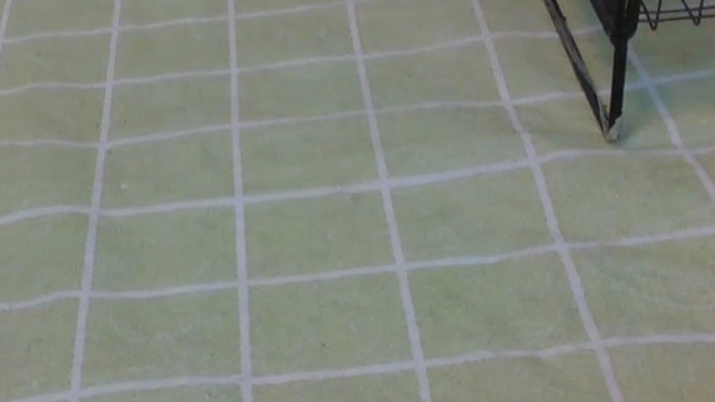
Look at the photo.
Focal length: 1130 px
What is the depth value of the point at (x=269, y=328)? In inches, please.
About 12.9 in

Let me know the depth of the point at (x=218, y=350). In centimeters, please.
About 32.2 cm

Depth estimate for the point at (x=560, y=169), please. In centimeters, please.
About 38.0 cm

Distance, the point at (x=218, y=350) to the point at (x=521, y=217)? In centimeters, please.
About 10.7 cm

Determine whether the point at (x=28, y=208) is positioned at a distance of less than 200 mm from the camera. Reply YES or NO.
NO

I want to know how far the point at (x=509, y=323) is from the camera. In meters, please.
About 0.327 m

